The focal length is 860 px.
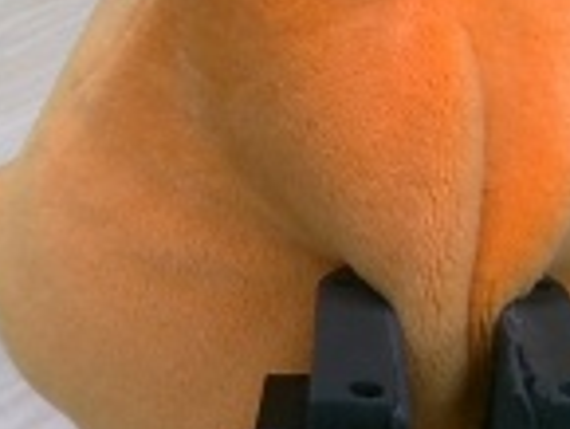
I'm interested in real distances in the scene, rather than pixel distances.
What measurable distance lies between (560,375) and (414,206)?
0.93 inches

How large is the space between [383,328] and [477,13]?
0.117ft

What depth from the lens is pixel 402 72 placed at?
8.9cm

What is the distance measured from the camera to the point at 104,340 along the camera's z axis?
0.374ft

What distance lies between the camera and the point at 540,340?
83 millimetres

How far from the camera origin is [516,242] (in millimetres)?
91

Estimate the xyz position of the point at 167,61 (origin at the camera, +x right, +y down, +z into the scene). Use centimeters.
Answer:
(-1.3, -1.7, 9.9)

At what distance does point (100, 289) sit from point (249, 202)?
26 mm

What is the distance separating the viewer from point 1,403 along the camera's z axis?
196 millimetres

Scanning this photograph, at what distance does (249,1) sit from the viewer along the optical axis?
90mm

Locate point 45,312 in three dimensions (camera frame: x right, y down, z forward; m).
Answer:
(-0.033, 0.014, 0.122)

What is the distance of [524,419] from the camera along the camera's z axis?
0.076 meters

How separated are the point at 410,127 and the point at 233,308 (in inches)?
1.22

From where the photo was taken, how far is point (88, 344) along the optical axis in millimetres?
116

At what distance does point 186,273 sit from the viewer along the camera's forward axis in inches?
4.07

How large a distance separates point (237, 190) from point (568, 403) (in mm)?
45

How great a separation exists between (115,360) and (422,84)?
0.055m

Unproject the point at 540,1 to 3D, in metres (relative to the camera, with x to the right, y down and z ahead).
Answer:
(0.028, -0.023, 0.093)
